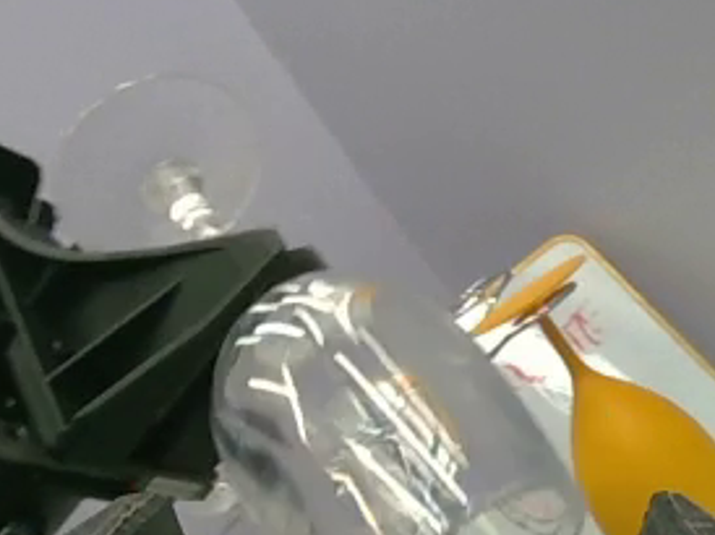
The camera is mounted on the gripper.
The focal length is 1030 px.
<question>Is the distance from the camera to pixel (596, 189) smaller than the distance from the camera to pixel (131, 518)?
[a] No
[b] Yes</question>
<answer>a</answer>
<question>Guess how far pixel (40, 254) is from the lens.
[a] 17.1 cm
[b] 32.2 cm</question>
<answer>b</answer>
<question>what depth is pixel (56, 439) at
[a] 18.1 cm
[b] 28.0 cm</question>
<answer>b</answer>
